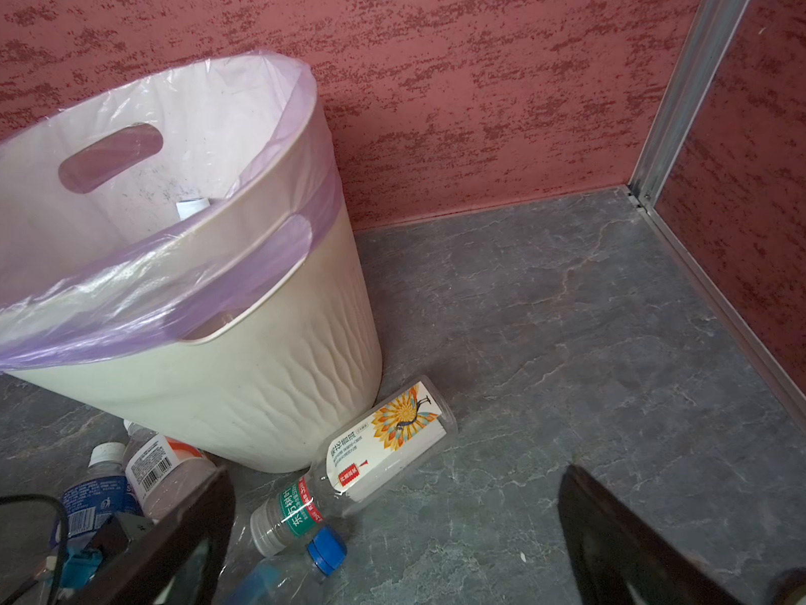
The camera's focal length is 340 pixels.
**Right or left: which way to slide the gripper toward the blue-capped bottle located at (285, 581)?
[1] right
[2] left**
2

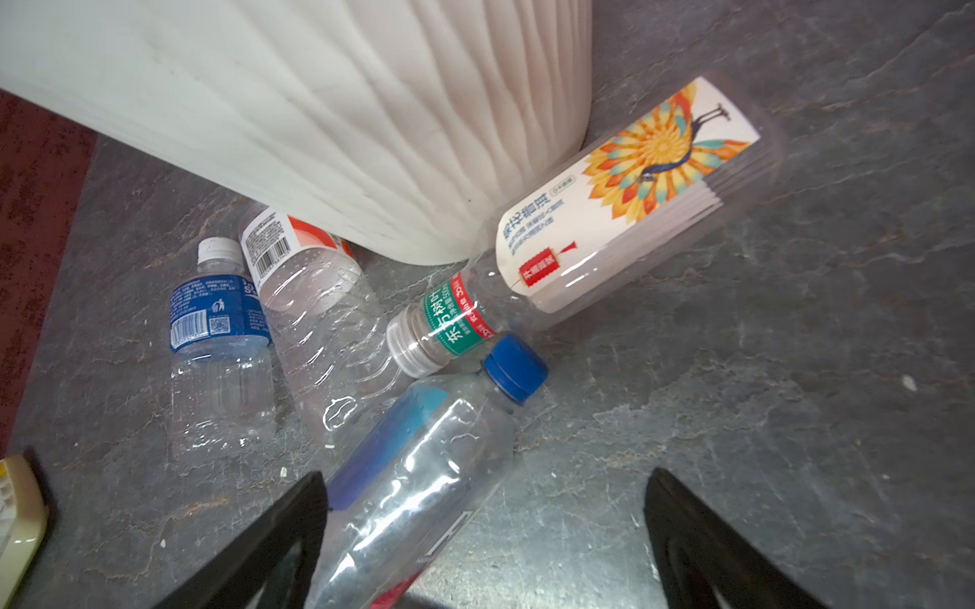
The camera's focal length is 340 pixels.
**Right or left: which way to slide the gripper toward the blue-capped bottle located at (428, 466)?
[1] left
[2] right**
1

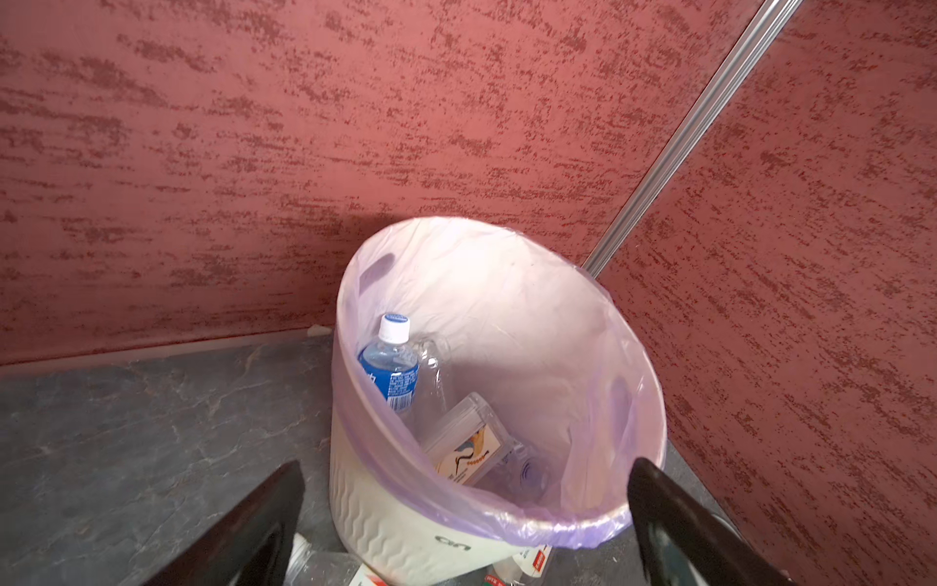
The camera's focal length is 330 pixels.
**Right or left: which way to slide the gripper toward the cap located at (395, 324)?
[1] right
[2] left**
2

